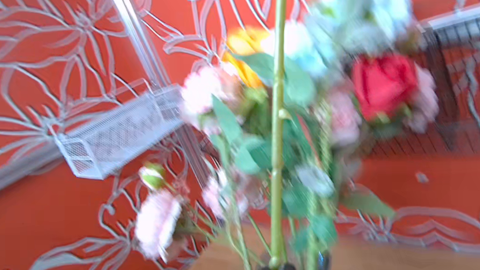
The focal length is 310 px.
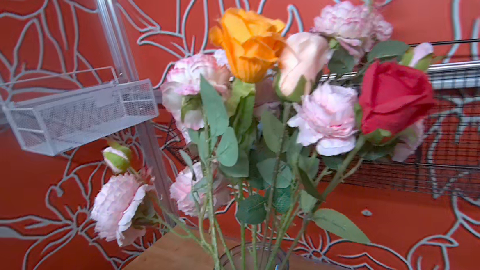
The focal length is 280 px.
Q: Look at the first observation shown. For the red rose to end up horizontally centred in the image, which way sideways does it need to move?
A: Left
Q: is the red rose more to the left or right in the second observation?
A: Right
